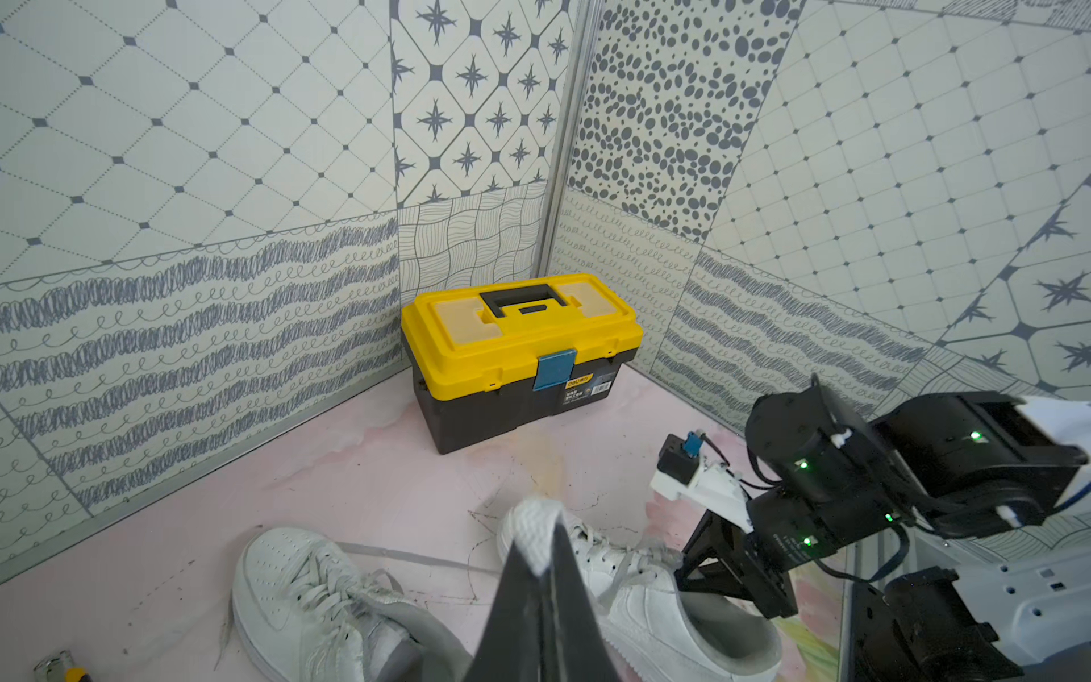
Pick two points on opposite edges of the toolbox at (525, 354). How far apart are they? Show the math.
Physical size ≈ 21.5 cm
Edges: (501, 284), (547, 415)
Size in the image = √((547 − 501)² + (415 − 284)²) = 139 px
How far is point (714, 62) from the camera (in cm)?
60.2
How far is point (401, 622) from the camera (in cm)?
34.6
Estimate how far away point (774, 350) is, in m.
0.696
